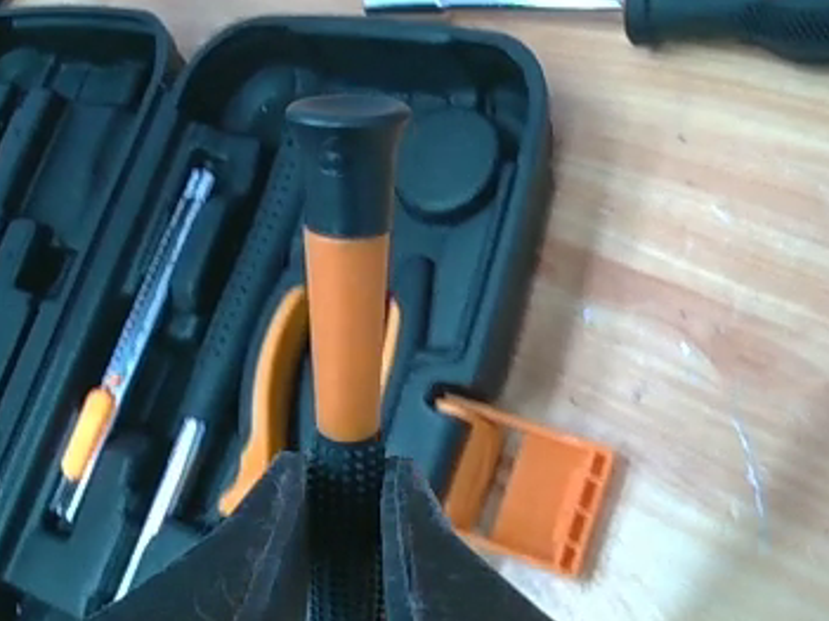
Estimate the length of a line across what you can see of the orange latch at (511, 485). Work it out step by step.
Actual size ≈ 4.0 cm
Edge pixels: (456, 467), (602, 516)
Size in pixels = √((602 - 456)² + (516 - 467)²) = 154 px
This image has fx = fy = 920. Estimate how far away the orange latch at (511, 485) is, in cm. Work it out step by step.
Distance from the camera = focal length × actual size / size in pixels = 920 × 4.0 / 154 = 23.9 cm
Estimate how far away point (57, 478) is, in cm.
30.1
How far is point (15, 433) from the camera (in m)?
0.314
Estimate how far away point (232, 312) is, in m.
0.295
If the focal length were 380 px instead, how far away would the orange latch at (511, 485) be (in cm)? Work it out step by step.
Distance from the camera = focal length × actual size / size in pixels = 380 × 4.0 / 154 = 9.9 cm
